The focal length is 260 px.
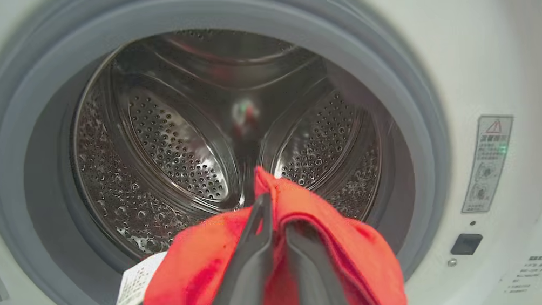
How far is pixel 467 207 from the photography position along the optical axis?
0.21 m

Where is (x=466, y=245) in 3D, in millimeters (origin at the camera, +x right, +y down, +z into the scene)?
(177, 84, 223)

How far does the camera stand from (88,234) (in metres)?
0.26

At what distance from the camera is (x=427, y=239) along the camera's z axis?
0.22 metres

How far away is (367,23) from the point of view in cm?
14.4

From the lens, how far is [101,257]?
0.26 meters

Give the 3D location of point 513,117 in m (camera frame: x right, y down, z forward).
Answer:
(0.166, -0.024, 0.172)

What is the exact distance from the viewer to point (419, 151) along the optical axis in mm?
183

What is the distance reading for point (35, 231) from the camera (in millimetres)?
206

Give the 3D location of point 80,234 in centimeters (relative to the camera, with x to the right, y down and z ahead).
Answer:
(-18.9, 8.1, 25.3)

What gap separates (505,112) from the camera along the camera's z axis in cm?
17.2

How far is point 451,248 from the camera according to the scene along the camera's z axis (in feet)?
0.74
